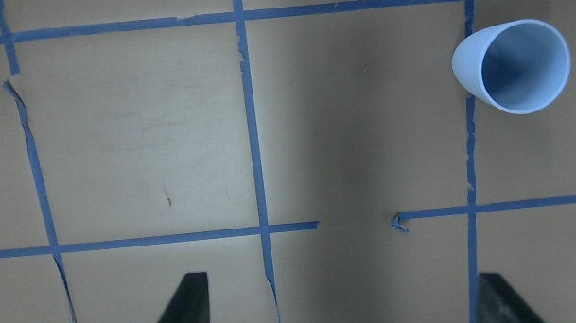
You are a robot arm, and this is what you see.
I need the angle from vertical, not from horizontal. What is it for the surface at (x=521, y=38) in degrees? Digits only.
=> 10
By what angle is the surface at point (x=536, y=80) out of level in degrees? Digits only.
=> 75
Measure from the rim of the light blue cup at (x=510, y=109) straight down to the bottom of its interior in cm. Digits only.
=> 8.5
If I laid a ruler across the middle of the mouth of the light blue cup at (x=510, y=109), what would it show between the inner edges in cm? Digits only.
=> 8.0
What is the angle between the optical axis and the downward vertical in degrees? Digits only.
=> 16
